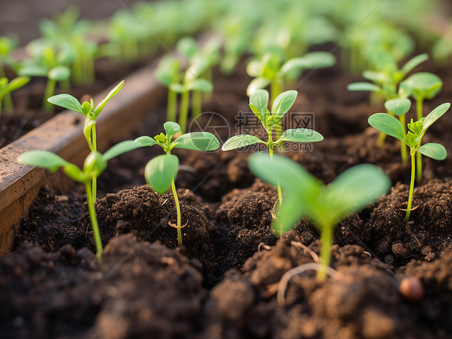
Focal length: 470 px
Query: Work out how far the pair of leaves @ column 318, row 193 is from the camera's viewpoint.
Result: 146 mm.
Query: Checking: how far is the spot at pixel column 252, row 242 from my camera right now?
Result: 190 mm.
Query: If I drew a straight line from the thin plant stalk @ column 93, row 215 to the pair of leaves @ column 318, row 193, how long would it be?
Result: 81 mm.
Query: If you measured from the camera, would the spot at pixel column 450, row 212 or the thin plant stalk @ column 93, row 215 be closer?
Result: The thin plant stalk @ column 93, row 215.
Query: i need the depth for the spot at pixel column 70, row 231
Result: 192 mm.
